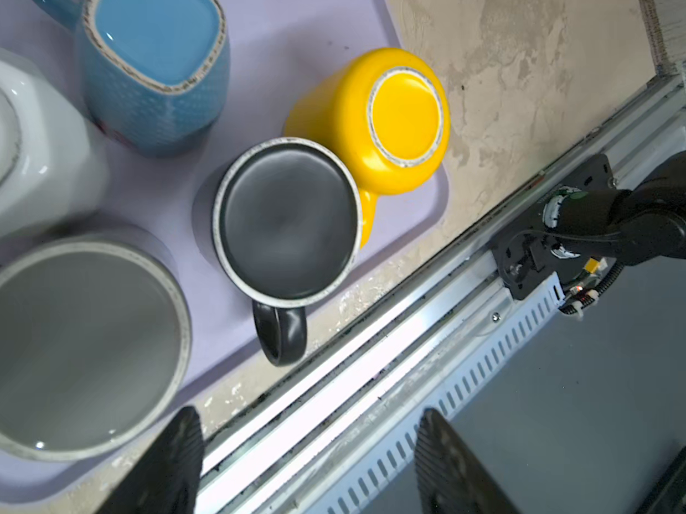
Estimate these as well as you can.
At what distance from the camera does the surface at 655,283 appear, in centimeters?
~51.5 cm.
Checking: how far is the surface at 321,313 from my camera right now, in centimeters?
~30.0 cm.
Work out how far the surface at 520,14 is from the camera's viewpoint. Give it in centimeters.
~37.7 cm.
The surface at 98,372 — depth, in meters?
~0.136 m.
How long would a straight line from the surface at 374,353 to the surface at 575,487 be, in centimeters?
~31.3 cm.
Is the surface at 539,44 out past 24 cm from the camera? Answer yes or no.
Yes.
